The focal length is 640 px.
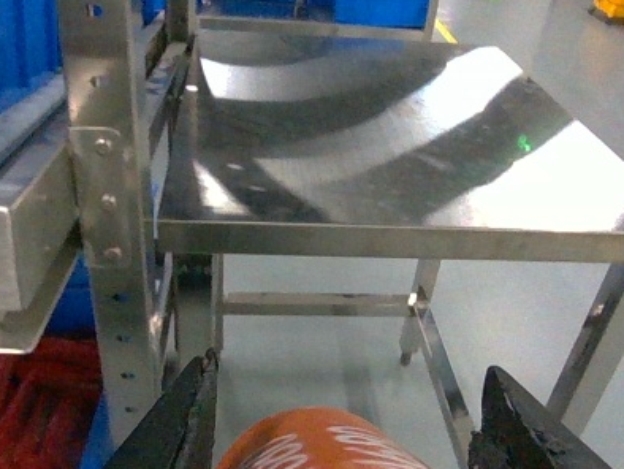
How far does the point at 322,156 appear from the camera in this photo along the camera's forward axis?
73.8cm

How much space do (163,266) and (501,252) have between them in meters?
0.338

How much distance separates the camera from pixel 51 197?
427 mm

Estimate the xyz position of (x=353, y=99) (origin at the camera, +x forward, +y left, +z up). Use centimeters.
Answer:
(90.3, -5.8, 19.1)

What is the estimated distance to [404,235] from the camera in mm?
626

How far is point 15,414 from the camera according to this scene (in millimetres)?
834

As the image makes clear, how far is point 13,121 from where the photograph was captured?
20.85 inches

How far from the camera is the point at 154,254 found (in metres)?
0.576

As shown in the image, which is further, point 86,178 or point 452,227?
point 452,227

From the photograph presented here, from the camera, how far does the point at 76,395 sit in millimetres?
910

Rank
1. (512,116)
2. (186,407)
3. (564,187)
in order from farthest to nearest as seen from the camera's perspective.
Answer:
(512,116) > (564,187) > (186,407)

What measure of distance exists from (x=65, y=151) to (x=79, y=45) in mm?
79

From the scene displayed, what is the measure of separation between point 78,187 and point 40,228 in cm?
8.3

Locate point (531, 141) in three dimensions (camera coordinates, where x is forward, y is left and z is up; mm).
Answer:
(825, -277, 118)

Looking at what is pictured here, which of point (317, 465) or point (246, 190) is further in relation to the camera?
point (246, 190)

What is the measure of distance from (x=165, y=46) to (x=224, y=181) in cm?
48.3

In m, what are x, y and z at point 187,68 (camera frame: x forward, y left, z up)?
(0.952, 0.189, 0.251)

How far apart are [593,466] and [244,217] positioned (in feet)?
1.782

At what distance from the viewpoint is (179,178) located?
2.167 ft

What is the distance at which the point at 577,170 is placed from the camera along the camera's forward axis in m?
0.765

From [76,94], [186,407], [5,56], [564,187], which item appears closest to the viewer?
[186,407]

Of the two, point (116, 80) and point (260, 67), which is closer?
point (116, 80)

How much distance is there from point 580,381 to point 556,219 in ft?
0.812
